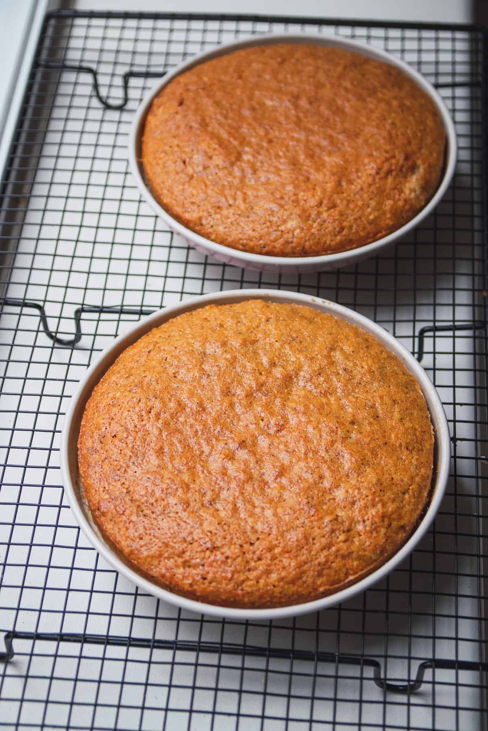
Does the round cake pan near <230, 298> fit in 9.5 centimetres of space side to side?
No.
How far are the cake in pan near <257, 454> and the round cake pan near <230, 298> from each other?
11.1 centimetres.
What's the cake in pan near <257, 454>'s width?
19.2 centimetres.
From where this photo was taken, how far away is the round cake pan near <230, 298>?
65.0 centimetres.
